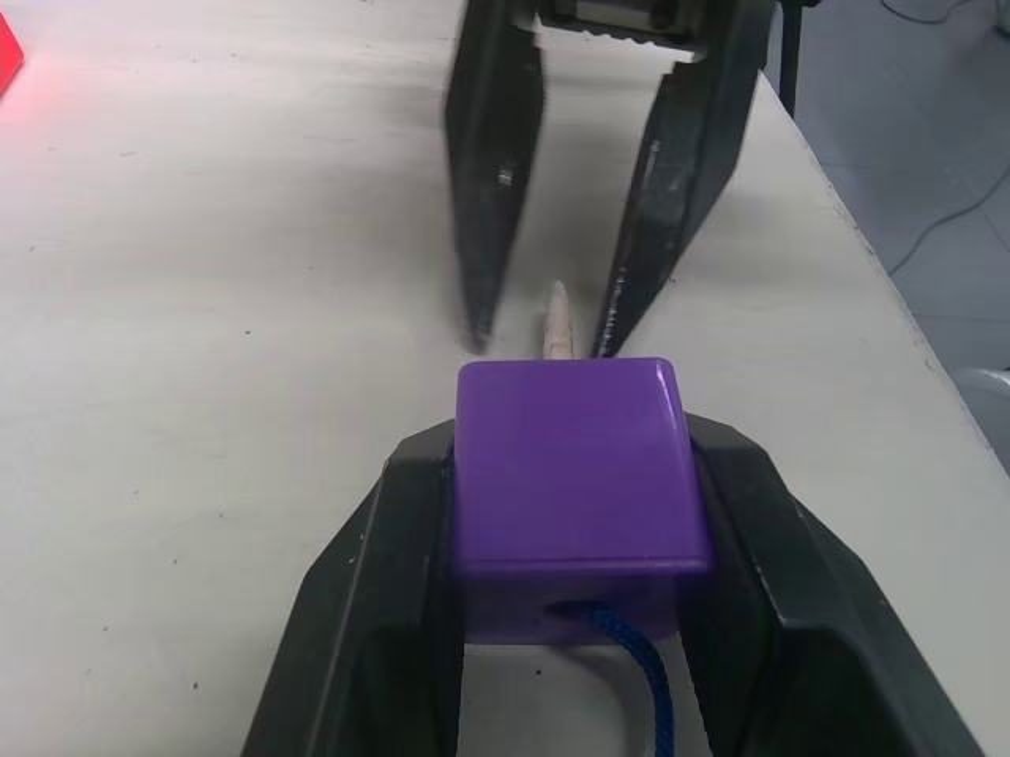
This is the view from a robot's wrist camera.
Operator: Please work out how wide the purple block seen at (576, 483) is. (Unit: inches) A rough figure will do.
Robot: Around 1 in across.
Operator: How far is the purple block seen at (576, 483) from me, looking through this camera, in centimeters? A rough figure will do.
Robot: I'd say 7 cm.
